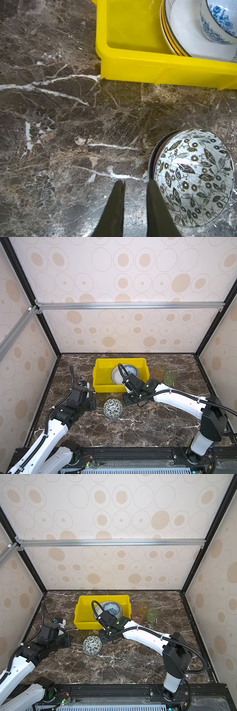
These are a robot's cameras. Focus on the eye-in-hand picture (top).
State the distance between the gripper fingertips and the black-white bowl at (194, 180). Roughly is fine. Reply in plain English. 7 inches.
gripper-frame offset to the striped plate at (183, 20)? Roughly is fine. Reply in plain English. It's 4 inches to the right, 4 inches up and 11 inches forward.
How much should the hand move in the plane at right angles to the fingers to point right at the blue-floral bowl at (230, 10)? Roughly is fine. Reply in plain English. Roughly 8 inches to the right and 5 inches up.
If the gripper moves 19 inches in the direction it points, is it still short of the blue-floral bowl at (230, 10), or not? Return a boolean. false
